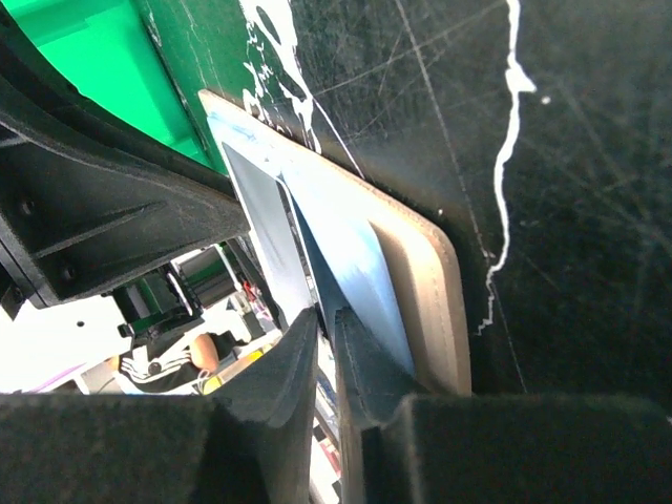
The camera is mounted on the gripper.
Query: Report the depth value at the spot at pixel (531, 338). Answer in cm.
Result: 6.5 centimetres
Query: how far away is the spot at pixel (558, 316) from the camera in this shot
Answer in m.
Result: 0.057 metres
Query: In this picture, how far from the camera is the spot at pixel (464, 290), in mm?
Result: 76 millimetres
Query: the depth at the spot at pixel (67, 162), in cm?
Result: 16.0 centimetres
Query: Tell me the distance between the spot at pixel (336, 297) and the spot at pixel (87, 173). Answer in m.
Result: 0.105 metres
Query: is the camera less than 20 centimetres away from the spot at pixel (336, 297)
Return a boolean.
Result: true
